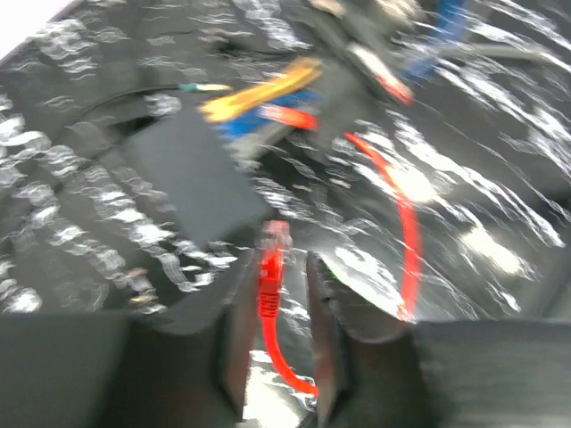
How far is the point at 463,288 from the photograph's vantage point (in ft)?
1.374

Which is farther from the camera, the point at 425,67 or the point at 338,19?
the point at 425,67

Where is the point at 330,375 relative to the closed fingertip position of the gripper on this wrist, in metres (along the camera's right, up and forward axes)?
(0.011, -0.013, -0.080)

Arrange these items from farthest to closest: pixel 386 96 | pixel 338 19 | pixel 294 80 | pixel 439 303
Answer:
pixel 294 80 > pixel 439 303 > pixel 386 96 > pixel 338 19

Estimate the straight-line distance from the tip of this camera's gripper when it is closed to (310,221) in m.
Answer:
0.279

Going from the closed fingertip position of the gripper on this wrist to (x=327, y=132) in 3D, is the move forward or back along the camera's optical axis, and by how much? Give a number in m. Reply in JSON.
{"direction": "forward", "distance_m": 0.160}

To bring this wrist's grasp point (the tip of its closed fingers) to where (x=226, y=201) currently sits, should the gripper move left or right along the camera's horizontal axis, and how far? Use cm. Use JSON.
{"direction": "left", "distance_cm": 6.8}

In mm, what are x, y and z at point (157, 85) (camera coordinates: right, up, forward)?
(-170, 174, 455)

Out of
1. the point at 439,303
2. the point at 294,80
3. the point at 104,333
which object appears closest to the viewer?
the point at 104,333

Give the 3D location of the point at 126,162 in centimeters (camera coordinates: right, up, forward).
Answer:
(-20.0, 6.8, 43.0)

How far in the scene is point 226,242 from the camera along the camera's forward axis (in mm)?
416

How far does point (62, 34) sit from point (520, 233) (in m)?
0.656

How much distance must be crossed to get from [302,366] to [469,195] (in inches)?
11.72

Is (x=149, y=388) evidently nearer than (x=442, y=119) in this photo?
Yes

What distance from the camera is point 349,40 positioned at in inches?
10.07

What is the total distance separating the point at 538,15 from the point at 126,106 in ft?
1.976

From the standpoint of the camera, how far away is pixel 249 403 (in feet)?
1.245

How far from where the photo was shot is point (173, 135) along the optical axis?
1.360ft

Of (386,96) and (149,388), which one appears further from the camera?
(386,96)

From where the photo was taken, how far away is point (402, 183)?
44.3 centimetres

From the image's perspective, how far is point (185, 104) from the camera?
427 millimetres

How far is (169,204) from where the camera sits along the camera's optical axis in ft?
1.300

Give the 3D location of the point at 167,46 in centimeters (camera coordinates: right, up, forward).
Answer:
(-16.2, 23.1, 46.8)

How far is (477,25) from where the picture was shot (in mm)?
501

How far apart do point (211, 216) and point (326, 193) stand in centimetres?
14.3

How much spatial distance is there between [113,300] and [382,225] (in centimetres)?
32.9

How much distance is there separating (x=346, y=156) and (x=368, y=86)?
17.1cm
